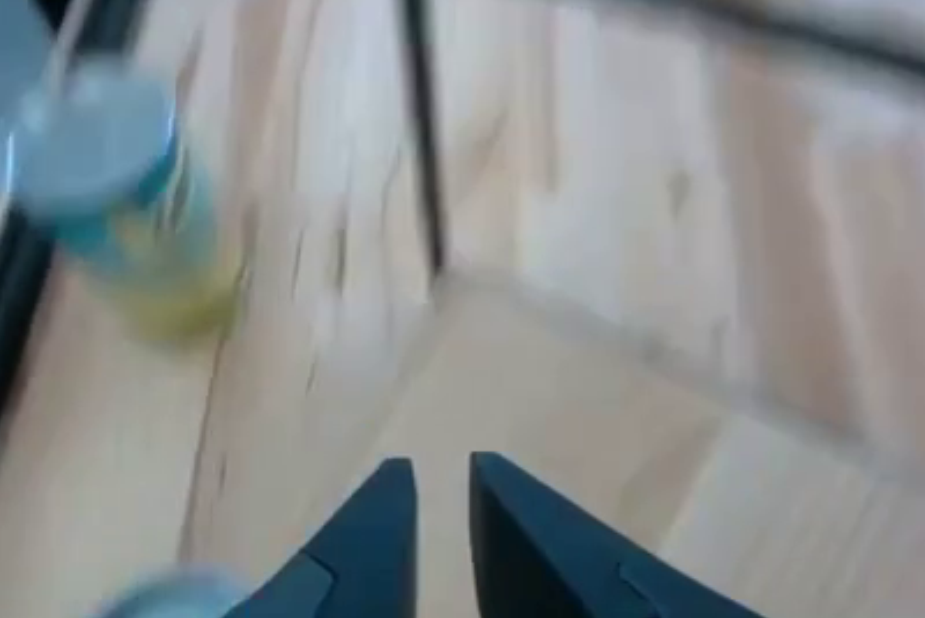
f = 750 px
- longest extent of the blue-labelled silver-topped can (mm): 111
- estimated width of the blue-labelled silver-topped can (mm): 59
